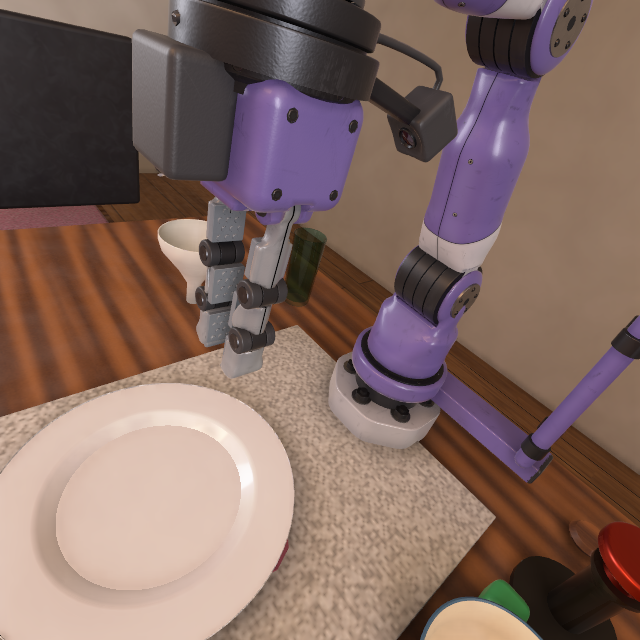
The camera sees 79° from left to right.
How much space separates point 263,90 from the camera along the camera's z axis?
10.9 cm

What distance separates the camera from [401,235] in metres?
2.29

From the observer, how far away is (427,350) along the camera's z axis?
42.1cm

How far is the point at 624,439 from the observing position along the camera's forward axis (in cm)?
168.1

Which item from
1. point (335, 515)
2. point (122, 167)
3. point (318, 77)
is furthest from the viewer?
point (122, 167)

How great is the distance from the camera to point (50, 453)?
360mm

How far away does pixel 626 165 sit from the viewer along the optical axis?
4.800 ft

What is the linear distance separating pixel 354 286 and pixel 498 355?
0.91 metres

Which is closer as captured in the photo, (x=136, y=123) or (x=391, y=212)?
(x=136, y=123)

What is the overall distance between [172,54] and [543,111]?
1.98 m

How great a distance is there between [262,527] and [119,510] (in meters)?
0.13

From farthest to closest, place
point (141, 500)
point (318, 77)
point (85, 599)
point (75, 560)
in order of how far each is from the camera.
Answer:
1. point (141, 500)
2. point (75, 560)
3. point (85, 599)
4. point (318, 77)

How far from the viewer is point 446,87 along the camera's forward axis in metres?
1.90

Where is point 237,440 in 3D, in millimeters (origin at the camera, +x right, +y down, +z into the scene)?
(-90, 131, 418)

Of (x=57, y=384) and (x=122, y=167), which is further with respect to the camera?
(x=122, y=167)

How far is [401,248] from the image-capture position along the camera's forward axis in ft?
7.60

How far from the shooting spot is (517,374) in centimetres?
196.8

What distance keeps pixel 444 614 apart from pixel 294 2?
40.3cm

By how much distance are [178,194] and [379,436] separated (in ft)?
9.47

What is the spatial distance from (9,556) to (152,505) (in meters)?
0.10

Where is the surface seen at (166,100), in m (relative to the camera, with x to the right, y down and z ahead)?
(-0.043, -0.061, 0.107)

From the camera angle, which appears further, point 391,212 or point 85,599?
point 391,212

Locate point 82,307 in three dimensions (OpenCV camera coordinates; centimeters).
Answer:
(-34.6, -1.8, 56.0)
